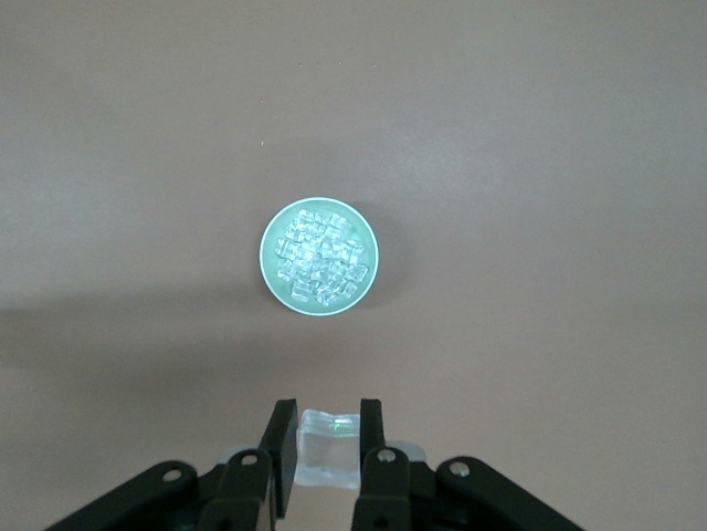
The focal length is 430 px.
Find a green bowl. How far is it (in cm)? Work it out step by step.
Pixel: (359, 231)
Edges: (277, 214), (360, 298)
Size in the image = √((360 − 277)² + (298 − 214)²) = 118 px
Actual size ≈ 13.5 cm
Distance = focal length × actual size / size in the image = 430 × 13.5 / 118 = 49.2 cm
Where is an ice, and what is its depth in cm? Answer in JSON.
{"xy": [327, 437], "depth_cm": 15.6}
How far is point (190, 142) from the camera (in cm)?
52.2
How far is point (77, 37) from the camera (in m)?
0.509
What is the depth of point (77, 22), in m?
0.506
